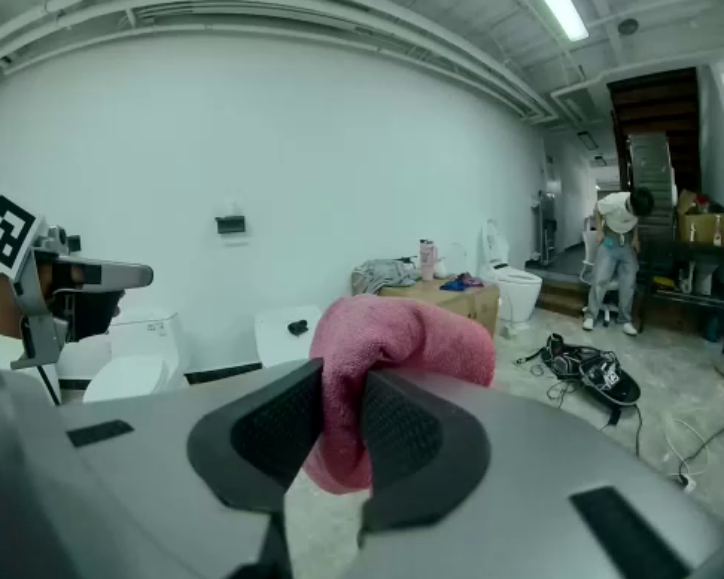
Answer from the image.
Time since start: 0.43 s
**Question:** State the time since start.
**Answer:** 0.43 s

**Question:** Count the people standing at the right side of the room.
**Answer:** There is one person standing there.

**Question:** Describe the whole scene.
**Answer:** A gripper holds a pink cloth in a white-walled room with exposed pipes along the ceiling. Several white toilets stand along the wall near a wooden box with items on top. To the right, a bag and cables lie on the floor, and someone stands near a staircase.

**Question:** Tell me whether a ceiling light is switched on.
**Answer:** Yes, a ceiling light is on at the top of the view.

**Question:** Please report the distance between the lens and pixel <480, 240>.
**Answer:** approximately 2.26 metres

**Question:** 1 metre: is pixel <426, 91> farther than that from the camera?
**Answer:** yes

